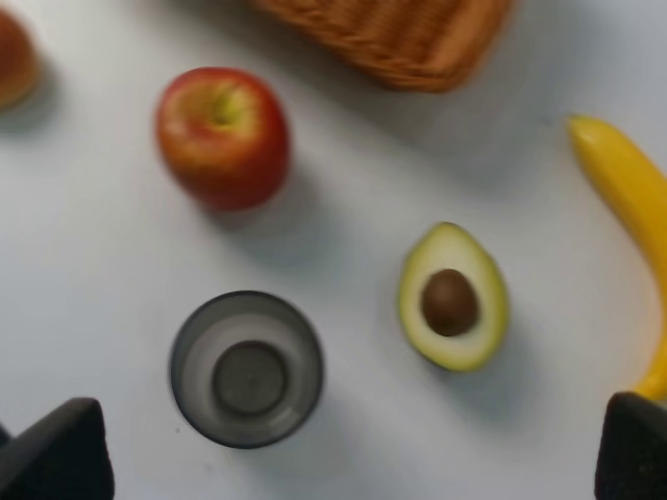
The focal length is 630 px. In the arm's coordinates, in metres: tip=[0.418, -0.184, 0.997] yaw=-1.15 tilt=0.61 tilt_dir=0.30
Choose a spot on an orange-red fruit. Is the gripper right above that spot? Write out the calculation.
Orange-red fruit: pixel (15, 57)
Where the gripper would land: (285, 394)
Gap right in the picture ≈ -0.160 m
Gap up in the picture ≈ 0.192 m
Picture right, in the arm's axes = (cos(yaw), sin(yaw)) = (cos(-1.15), sin(-1.15)) = (0.408, -0.913)
Picture up, in the arm's axes = (-sin(yaw), cos(yaw)) = (0.913, 0.408)
Move = gap right · picture right + gap up · picture up = -0.160 · (0.408, -0.913) + 0.192 · (0.913, 0.408) = (0.110, 0.224) m
Target = tip + move = (0.418, -0.184) + (0.110, 0.224) = (0.528, 0.040) m
Length of the move = √(0.110² + 0.224²) = 0.250 m
Lined up (within 0.02 m)? 0.250 ≥ 0.02, so no
